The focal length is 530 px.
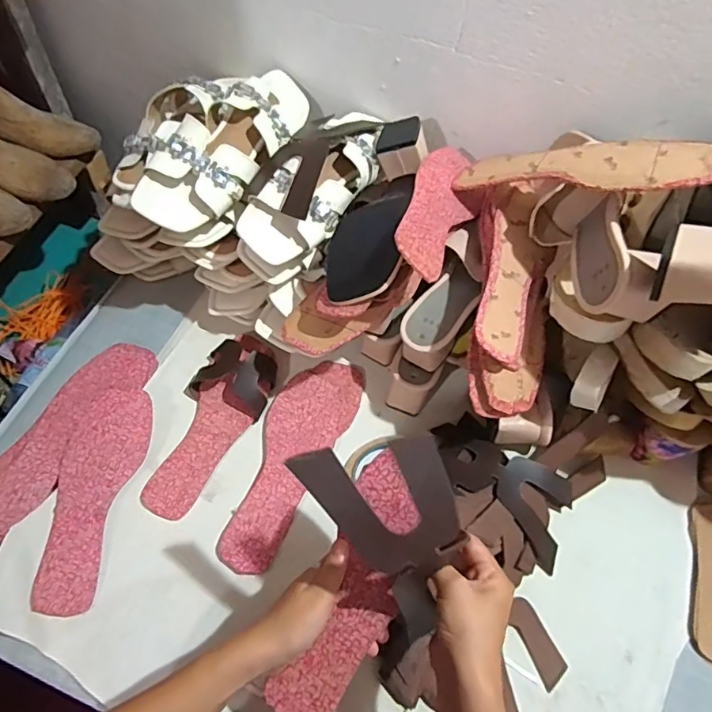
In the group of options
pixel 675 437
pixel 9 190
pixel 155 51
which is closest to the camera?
pixel 675 437

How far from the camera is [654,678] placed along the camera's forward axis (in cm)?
53.0

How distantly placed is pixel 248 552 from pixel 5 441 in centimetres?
32.9

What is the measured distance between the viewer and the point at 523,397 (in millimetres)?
544

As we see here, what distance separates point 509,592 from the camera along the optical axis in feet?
1.283

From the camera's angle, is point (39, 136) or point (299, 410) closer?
point (299, 410)

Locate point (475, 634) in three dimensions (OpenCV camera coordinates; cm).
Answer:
(8.2, 19.2, 36.0)

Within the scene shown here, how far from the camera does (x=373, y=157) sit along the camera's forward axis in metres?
0.620

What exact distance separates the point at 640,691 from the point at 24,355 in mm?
900

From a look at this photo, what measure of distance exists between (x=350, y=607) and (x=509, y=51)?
563 mm

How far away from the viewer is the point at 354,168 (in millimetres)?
619

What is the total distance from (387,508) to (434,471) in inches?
4.22

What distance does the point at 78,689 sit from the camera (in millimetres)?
476

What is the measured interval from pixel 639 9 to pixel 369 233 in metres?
0.305

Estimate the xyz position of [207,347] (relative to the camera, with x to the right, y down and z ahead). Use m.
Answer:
(-0.195, -0.010, 0.676)

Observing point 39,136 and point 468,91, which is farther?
point 39,136

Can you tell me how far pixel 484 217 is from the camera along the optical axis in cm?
59.9

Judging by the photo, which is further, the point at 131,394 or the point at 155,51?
the point at 155,51

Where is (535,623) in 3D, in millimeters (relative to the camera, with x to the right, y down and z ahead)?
(184, 276, 543)

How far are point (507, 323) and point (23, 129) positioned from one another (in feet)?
2.372

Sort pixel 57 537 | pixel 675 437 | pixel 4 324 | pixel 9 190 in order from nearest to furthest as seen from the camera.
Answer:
pixel 57 537 → pixel 675 437 → pixel 9 190 → pixel 4 324

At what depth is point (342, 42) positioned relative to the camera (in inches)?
24.51

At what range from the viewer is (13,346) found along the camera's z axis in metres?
0.797
